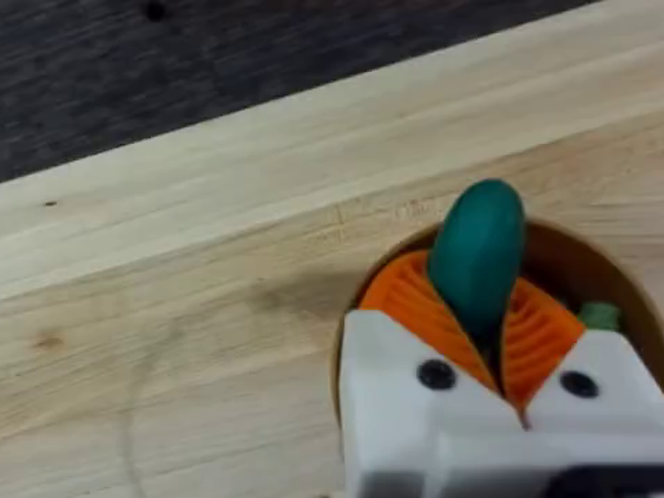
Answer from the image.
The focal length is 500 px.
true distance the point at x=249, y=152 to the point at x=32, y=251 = 0.170m.
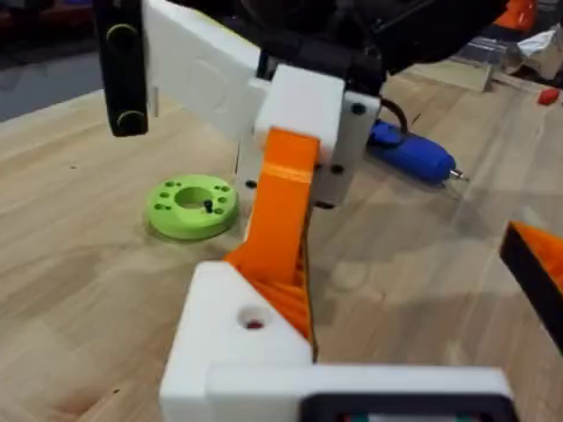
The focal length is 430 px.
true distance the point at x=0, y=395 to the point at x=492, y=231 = 0.455m.
